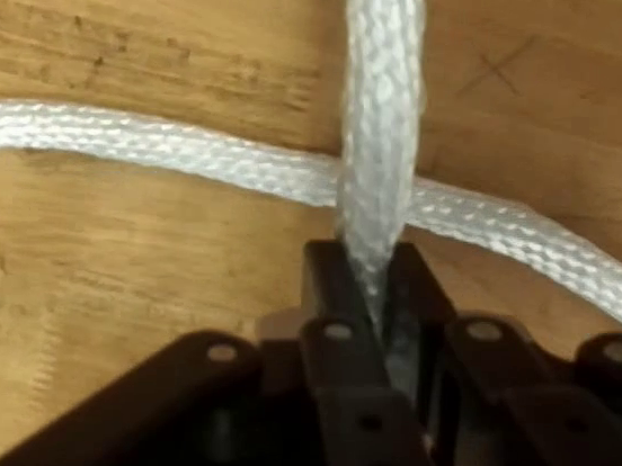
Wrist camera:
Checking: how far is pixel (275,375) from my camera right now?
That's 5.0 inches.
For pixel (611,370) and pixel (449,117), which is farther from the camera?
My answer is pixel (449,117).
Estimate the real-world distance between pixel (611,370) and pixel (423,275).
Just about 1.6 inches.
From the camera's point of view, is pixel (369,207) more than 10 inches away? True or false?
false
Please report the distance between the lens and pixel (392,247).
6.6 inches or so.
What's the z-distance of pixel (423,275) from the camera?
Looks like 6.2 inches.
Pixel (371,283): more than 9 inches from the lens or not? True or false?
false
